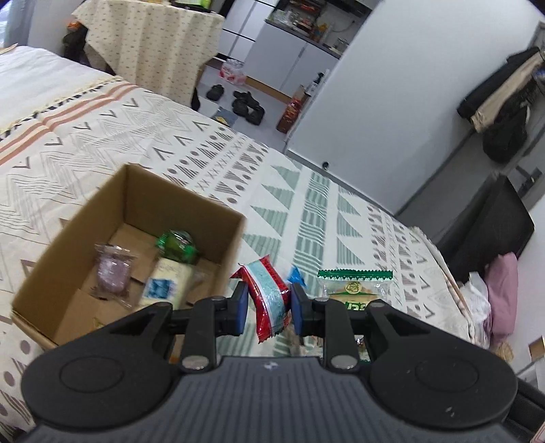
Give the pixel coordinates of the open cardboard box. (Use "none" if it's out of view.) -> (136, 191)
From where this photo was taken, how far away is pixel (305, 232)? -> 46.4 cm
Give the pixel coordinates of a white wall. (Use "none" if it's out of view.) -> (374, 102)
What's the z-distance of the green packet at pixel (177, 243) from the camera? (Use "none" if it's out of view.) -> 26.0 cm
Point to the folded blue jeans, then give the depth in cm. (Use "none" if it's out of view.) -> none
